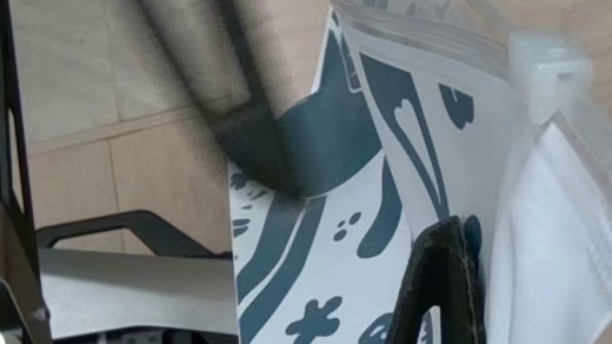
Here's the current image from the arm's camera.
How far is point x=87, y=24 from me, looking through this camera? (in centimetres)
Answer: Roughly 137.8 centimetres from the viewpoint.
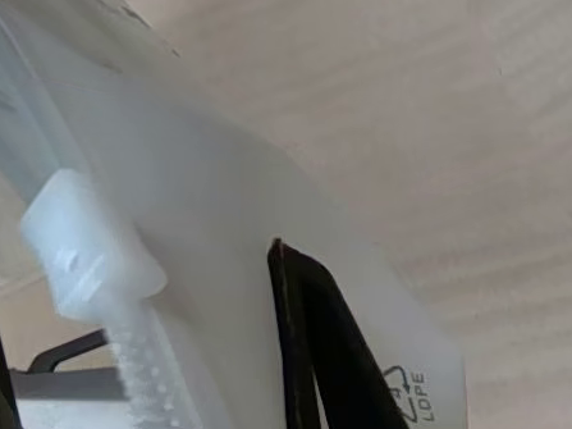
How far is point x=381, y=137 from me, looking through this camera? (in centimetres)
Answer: Roughly 25.2 centimetres from the viewpoint.
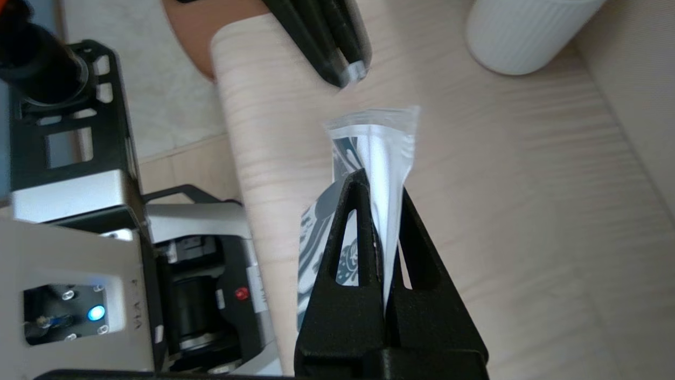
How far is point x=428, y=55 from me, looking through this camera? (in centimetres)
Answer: Roughly 33.7 centimetres from the viewpoint.
